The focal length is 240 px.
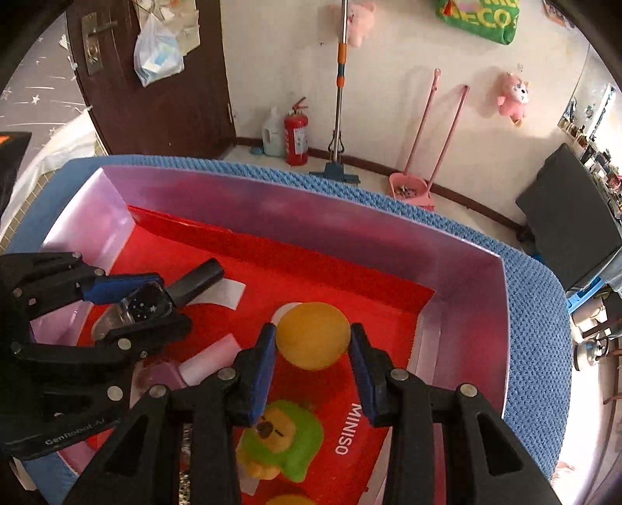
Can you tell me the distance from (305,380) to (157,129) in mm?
1097

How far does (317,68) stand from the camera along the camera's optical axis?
81.9 cm

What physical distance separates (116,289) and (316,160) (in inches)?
53.09

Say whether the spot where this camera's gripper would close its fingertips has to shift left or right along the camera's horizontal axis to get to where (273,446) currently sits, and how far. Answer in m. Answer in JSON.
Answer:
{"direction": "left", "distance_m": 0.019}

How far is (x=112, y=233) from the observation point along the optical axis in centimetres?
17.2

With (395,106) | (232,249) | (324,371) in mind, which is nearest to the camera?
(324,371)

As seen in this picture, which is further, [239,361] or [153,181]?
[153,181]

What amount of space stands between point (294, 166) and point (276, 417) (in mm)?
1335

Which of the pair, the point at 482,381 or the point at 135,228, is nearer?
the point at 482,381

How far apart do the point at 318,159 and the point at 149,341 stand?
1381 mm

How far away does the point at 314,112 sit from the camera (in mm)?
1044

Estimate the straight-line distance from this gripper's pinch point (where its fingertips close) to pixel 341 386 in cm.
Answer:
3.8

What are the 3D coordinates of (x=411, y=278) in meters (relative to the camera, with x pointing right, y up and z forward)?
(0.061, -0.005, 0.137)

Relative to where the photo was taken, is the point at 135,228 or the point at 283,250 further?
the point at 135,228

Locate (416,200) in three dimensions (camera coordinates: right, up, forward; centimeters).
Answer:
(51.4, 33.8, 105.0)

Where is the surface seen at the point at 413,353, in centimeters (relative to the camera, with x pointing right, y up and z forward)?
(6.6, -5.4, 13.8)

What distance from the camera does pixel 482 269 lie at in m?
0.11

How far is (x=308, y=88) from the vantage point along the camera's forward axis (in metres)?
0.93

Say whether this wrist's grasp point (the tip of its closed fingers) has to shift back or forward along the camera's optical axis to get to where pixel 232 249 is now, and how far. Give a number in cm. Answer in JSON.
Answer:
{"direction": "forward", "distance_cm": 2.9}

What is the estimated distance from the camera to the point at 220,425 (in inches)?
2.08

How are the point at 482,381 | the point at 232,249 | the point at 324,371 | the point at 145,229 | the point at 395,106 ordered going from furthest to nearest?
1. the point at 395,106
2. the point at 145,229
3. the point at 232,249
4. the point at 324,371
5. the point at 482,381

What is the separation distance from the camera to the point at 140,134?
0.65 meters

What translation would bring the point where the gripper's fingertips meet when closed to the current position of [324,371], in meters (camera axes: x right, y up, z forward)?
(0.006, -0.025, 0.006)

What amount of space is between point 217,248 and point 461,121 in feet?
3.93

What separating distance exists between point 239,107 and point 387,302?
1.45m

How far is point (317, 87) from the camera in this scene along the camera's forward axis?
0.91 metres

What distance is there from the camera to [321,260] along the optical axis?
0.466 ft
